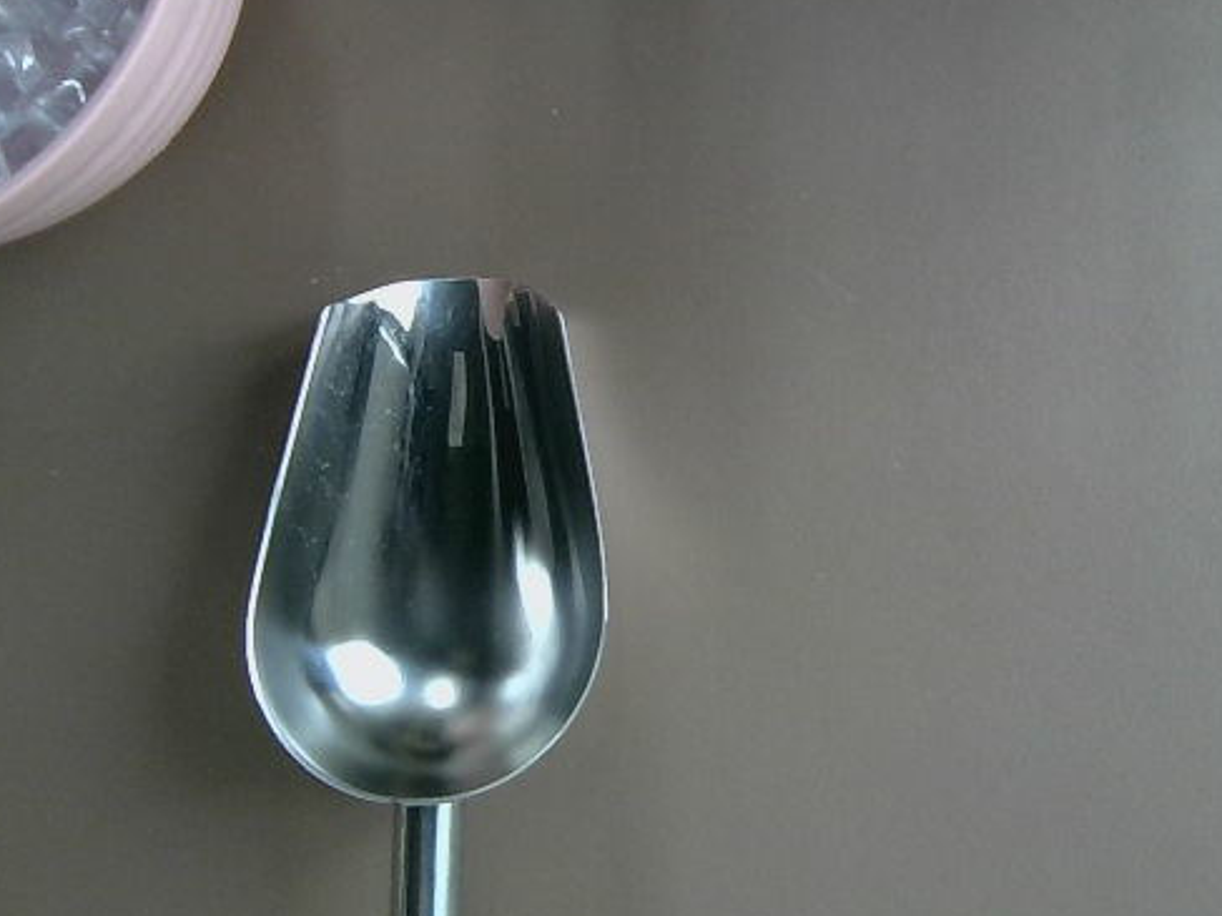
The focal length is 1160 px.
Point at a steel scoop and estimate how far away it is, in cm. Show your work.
Position in the image: (430, 578)
Opposite edges: (247, 609), (589, 687)
Span in pixels = sqrt((589 - 247)^2 + (687 - 609)^2) = 351 px
Real span ≈ 9.7 cm
Depth = focal length * real span / span in pixels = 1160 * 9.7 / 351 = 32.1 cm
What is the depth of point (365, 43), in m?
0.354
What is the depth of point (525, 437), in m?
0.333
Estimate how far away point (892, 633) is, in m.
0.348
